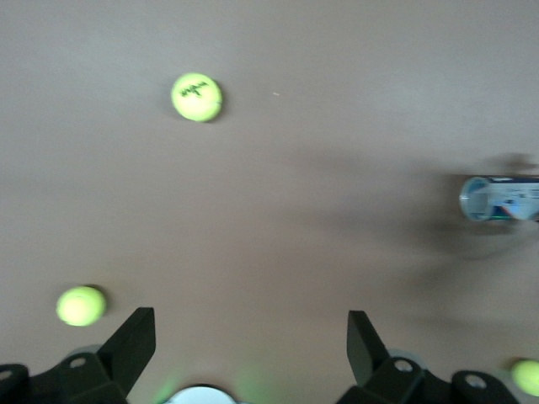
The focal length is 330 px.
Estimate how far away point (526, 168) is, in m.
0.588
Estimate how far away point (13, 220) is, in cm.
55.8
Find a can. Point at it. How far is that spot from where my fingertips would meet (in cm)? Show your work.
Where the fingertips would meet: pixel (251, 328), depth ≈ 16.4 cm
Can: pixel (501, 199), depth ≈ 52.9 cm
Forward = object depth − fingertip depth = 52.9 − 16.4 = 36.5 cm
Right of the fingertips ≈ 38.5 cm
Down from the fingertips ≈ -7.2 cm
Total distance = √(forward² + right² + down²) = √(36.5² + 38.5² + (-7.2)²) = 53.5 cm
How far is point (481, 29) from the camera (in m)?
0.513
